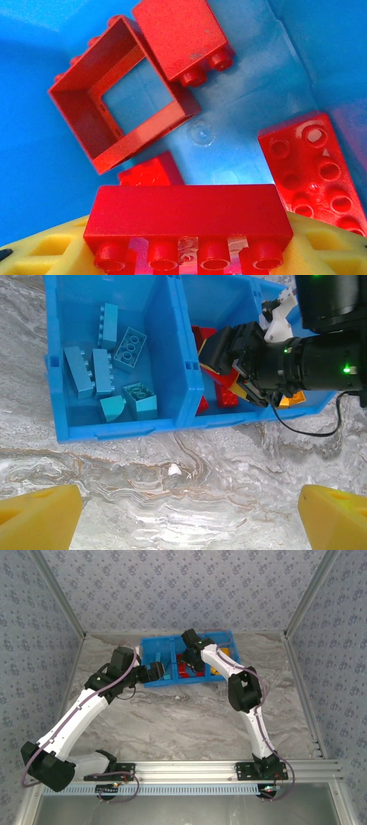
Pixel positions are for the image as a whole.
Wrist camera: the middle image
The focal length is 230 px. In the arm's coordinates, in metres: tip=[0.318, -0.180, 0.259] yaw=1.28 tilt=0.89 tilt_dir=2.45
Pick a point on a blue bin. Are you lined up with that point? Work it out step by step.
Blue bin: pixel (117, 430)
Where the gripper would land if it went straight down: (110, 494)
Error right in the picture: about -0.008 m (measured in the arm's xy plane; from this camera angle, the point appears right of the landing spot)
Error up in the picture: about 0.074 m
Picture right, in the arm's axes = (cos(yaw), sin(yaw)) = (cos(1.28), sin(1.28)) = (0.287, 0.958)
Picture up, in the arm's axes = (-sin(yaw), cos(yaw)) = (-0.958, 0.287)
Move = error right * picture right + error up * picture up = -0.008 * (0.287, 0.958) + 0.074 * (-0.958, 0.287) = (-0.073, 0.014) m
Goal = tip + move = (0.318, -0.180) + (-0.073, 0.014) = (0.245, -0.166) m
Distance to move = sqrt((-0.073)^2 + 0.014^2) = 0.074 m
Lined up (within 0.02 m)? 0.074 >= 0.02, so no
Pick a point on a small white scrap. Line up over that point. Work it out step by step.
Small white scrap: pixel (174, 469)
Where the gripper would land if it went straight down: (110, 494)
Error right in the picture: about 0.090 m
Error up in the picture: about 0.036 m
Picture right, in the arm's axes = (cos(yaw), sin(yaw)) = (cos(1.28), sin(1.28)) = (0.287, 0.958)
Picture up, in the arm's axes = (-sin(yaw), cos(yaw)) = (-0.958, 0.287)
Move = error right * picture right + error up * picture up = 0.090 * (0.287, 0.958) + 0.036 * (-0.958, 0.287) = (-0.009, 0.097) m
Goal = tip + move = (0.318, -0.180) + (-0.009, 0.097) = (0.309, -0.083) m
Distance to move = sqrt((-0.009)^2 + 0.097^2) = 0.097 m
Lined up before the move (within 0.02 m)? 0.097 >= 0.02, so no
